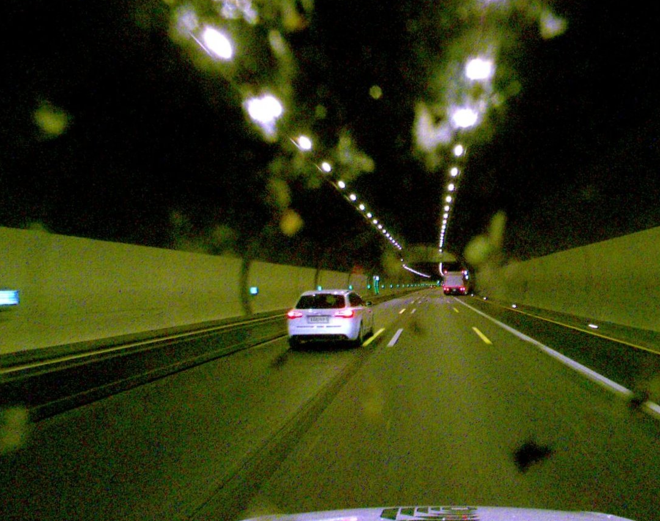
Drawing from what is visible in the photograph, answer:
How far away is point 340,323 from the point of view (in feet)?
43.9

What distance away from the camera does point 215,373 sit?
429 inches

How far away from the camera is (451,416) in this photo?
667cm

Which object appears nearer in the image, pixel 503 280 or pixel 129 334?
pixel 129 334

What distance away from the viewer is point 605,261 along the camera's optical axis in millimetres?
21121

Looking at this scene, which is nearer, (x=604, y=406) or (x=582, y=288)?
(x=604, y=406)

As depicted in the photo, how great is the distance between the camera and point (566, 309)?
2658 centimetres

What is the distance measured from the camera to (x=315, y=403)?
770cm

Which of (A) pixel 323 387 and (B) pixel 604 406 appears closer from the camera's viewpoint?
(B) pixel 604 406

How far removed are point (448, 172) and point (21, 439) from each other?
28.8 meters

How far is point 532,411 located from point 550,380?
2.38 metres

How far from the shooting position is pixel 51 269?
17.2 m

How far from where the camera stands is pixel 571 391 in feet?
25.7

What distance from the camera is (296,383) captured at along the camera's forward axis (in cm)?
948

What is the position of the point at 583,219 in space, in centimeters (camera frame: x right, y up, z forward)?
(1010, 160, 2223)

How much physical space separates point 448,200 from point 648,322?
26.1 metres

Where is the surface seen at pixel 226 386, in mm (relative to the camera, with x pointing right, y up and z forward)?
(-1522, -1930, 9452)

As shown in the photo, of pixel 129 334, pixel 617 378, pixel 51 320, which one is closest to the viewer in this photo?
pixel 617 378

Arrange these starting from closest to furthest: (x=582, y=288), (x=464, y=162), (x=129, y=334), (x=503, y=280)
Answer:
1. (x=129, y=334)
2. (x=582, y=288)
3. (x=464, y=162)
4. (x=503, y=280)

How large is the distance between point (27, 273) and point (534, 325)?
1569cm

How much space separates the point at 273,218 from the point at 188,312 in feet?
29.8

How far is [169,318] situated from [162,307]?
595 mm

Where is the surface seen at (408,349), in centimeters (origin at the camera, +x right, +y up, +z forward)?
(192, -208, 1386)
